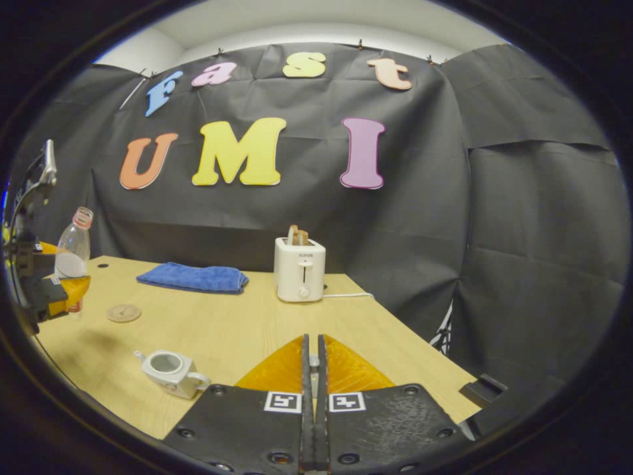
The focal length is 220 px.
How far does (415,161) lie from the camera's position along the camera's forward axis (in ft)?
2.40

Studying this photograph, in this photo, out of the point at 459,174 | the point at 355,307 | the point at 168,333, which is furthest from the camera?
the point at 459,174

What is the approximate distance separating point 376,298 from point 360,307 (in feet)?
0.91

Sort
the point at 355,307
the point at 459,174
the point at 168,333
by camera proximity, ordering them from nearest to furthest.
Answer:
the point at 168,333 < the point at 355,307 < the point at 459,174

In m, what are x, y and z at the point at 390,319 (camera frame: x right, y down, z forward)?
(0.192, 0.235, 0.502)

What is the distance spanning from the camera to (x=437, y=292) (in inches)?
29.35

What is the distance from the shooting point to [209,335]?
35.5cm

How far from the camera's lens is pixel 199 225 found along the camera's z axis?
776 millimetres

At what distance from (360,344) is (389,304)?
47.4 cm

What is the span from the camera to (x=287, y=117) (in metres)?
0.75

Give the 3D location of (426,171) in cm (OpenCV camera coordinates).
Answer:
(41.3, -29.3, 72.0)

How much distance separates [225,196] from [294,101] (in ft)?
1.74

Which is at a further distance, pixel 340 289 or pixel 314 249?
pixel 340 289

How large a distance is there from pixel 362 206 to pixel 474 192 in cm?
44.3

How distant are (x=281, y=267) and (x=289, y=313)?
145mm

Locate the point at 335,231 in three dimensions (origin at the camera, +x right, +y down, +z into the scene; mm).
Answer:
(74, -26, 822)

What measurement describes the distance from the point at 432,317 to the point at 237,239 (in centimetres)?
87.2

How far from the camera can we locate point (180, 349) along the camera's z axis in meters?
0.28

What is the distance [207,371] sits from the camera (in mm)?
241

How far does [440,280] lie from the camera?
0.73 m

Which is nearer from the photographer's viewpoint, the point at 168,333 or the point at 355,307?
the point at 168,333

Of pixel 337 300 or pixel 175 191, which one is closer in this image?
pixel 337 300

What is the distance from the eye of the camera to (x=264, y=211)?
0.79 m
